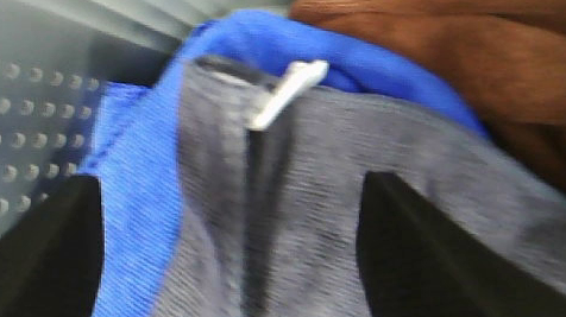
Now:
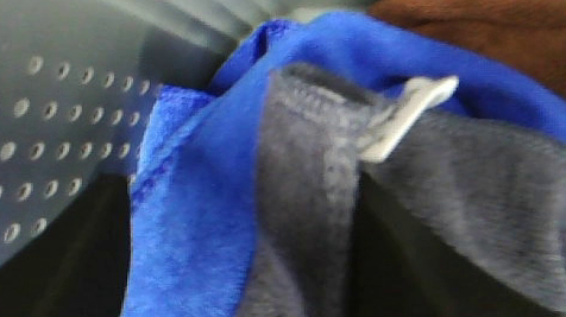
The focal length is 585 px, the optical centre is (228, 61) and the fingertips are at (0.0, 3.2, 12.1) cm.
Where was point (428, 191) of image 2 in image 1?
[318, 155]
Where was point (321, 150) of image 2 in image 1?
[218, 123]
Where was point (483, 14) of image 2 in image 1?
[377, 7]
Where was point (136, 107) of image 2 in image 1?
[84, 102]
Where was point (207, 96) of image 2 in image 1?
[145, 89]
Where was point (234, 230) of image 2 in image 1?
[164, 199]
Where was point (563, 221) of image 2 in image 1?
[430, 174]
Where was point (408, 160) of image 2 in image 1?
[302, 131]
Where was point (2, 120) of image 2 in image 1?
out of view
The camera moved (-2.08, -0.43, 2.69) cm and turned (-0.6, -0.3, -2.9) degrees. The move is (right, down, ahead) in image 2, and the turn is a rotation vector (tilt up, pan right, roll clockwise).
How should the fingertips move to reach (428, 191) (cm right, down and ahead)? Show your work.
In image 1: (318, 155)
Lens distortion: small
Corrected for the turn = (318, 155) rotated by (0.6, 0.3, 2.9) degrees = (316, 153)
Shift in x = 316 − 428 = -112 px
Pixels from centre = 316 − 228 = 88 px
Depth = (focal length × move right − pixels from centre × move ahead) / shift = (585 × (-2.08) − 88 × 2.69) / (-112) = (-1216.8 − 236.72) / (-112) = -1453.52 / (-112) = 13.0 cm
Right of the camera = (x − centre x) × depth / focal length = (428 − 228) × 13.0 / 585 = 4.4 cm
Down from the camera = (y − centre y) × depth / focal length = (191 − 61) × 13.0 / 585 = 2.9 cm
Offset = (right, down, depth) − fingertips = (4.4, 2.9, 13.0) − (0.0, 3.2, 12.1) = (4.4, -0.3, 0.9) cm
Between the fingers? maybe
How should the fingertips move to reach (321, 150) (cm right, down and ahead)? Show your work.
In image 1: (218, 123)
Lens distortion: small
Corrected for the turn = (218, 123) rotated by (0.6, 0.3, 2.9) degrees = (218, 116)
Shift in x = 218 − 321 = -103 px
Pixels from centre = 218 − 228 = -10 px
Depth = (focal length × move right − pixels from centre × move ahead) / shift = (585 × (-2.08) − (-10) × 2.69) / (-103) = (-1216.8 − (-26.9)) / (-103) = -1189.9 / (-103) = 11.6 cm
Right of the camera = (x − centre x) × depth / focal length = (321 − 228) × 11.6 / 585 = 1.8 cm
Down from the camera = (y − centre y) × depth / focal length = (150 − 61) × 11.6 / 585 = 1.8 cm
Offset = (right, down, depth) − fingertips = (1.8, 1.8, 11.6) − (0.0, 3.2, 12.1) = (1.8, -1.4, -0.5) cm
Between the fingers? maybe
